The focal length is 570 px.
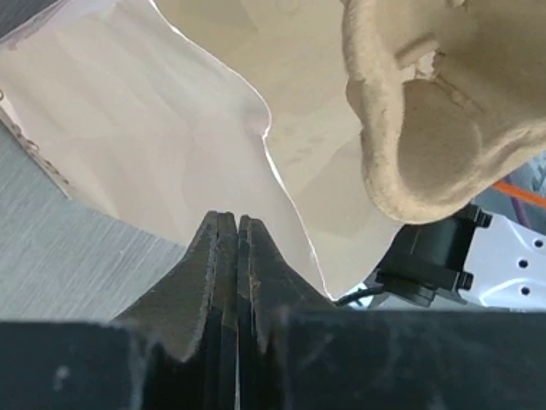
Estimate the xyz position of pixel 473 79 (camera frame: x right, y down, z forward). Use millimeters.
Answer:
(68, -43, 192)

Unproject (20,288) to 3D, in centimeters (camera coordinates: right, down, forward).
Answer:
(-17.0, 5.6, 37.9)

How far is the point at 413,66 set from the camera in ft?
0.63

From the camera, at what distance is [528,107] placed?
185 mm

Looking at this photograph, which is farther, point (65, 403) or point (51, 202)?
point (51, 202)

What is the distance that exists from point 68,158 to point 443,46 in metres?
0.19

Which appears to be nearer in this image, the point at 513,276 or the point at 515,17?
the point at 515,17

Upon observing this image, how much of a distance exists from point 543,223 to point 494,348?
831mm

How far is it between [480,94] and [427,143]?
0.090 ft

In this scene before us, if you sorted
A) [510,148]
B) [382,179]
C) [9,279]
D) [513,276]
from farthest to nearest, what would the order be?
[513,276] > [9,279] > [510,148] > [382,179]

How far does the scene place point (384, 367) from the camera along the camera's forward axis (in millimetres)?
34

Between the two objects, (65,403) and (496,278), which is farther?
(496,278)

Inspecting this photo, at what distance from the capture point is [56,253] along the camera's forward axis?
0.39 meters

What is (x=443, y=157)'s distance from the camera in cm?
17.8

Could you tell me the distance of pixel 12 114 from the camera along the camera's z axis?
316 mm

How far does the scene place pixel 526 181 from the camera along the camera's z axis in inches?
29.76

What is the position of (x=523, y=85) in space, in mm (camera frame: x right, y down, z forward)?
(83, -40, 188)

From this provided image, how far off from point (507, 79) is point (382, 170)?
0.238ft

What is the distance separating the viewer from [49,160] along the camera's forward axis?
12.79 inches

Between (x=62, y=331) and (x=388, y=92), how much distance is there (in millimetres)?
115

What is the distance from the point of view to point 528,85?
0.19m

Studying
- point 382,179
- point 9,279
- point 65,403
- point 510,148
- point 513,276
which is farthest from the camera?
point 513,276

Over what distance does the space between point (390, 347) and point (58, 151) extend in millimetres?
289
